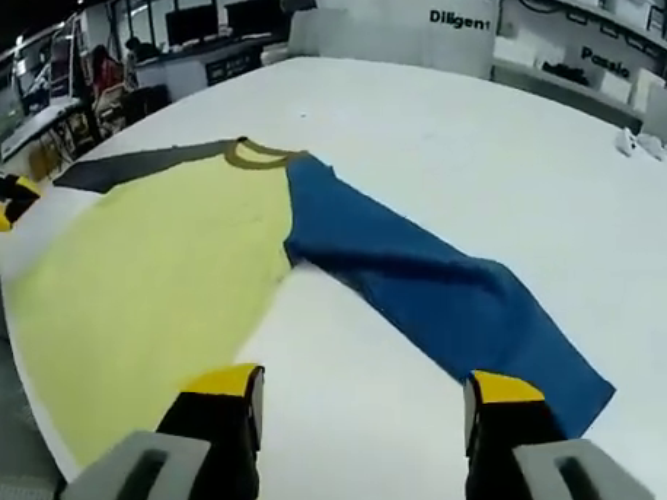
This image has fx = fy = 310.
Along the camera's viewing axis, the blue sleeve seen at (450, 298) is 22.8 cm out.
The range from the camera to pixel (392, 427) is 16.5 cm.
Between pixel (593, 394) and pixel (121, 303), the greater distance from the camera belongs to pixel (121, 303).
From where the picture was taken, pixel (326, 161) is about 39.6 cm away.
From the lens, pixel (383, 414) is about 17.2 cm away.
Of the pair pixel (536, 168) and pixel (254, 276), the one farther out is pixel (536, 168).
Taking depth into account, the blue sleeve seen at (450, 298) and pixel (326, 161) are 25.1 cm apart.
